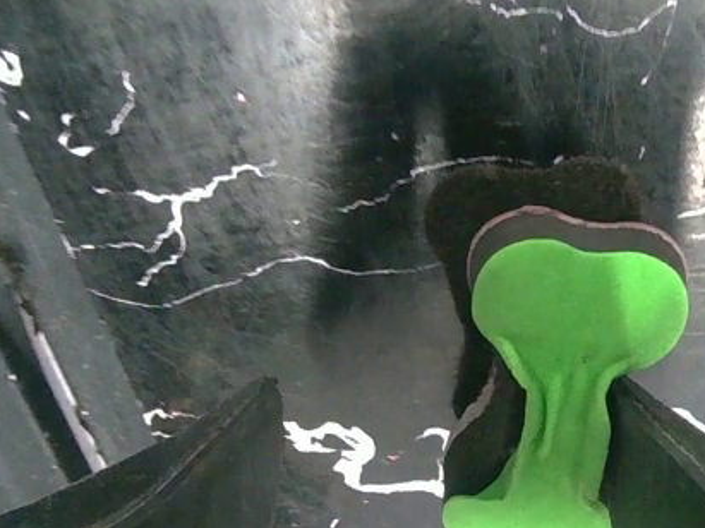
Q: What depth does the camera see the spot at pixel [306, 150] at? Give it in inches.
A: 5.8 in
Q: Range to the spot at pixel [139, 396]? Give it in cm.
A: 18.8 cm
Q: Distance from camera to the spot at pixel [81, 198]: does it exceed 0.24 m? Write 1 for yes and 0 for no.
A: 0
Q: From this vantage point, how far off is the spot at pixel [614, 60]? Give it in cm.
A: 12.7 cm
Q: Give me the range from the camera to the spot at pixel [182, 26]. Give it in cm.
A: 14.3 cm
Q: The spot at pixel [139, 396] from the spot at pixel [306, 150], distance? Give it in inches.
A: 3.2 in
